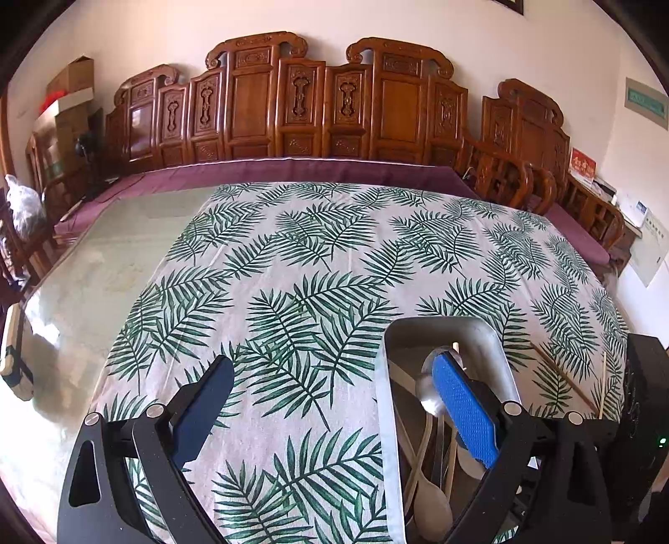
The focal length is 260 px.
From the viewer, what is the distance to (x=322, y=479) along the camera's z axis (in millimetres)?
170

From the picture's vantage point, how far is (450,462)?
16.8 cm

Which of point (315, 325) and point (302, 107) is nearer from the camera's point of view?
point (315, 325)

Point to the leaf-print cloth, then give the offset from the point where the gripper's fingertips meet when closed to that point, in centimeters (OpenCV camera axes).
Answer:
[292,293], offset (-5.2, -2.4, 19.0)

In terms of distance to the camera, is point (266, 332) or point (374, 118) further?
point (374, 118)

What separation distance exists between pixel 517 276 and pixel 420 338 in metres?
0.27

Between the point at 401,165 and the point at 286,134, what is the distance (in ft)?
1.82

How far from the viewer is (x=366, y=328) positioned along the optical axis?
287 millimetres

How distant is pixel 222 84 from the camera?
894 mm

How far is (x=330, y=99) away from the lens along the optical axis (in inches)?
37.84

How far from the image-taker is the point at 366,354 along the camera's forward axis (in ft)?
0.86

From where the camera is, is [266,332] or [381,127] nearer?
[266,332]

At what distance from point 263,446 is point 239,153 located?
49.80 inches

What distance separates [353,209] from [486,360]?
0.37 m

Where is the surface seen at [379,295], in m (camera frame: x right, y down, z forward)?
(0.057, 0.013, 0.325)

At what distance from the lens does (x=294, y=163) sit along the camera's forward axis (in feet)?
3.25

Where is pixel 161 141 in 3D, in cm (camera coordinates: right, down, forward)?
(-95.0, -79.0, 101.3)

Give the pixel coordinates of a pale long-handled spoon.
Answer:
(430, 502)

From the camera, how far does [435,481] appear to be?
0.16 m
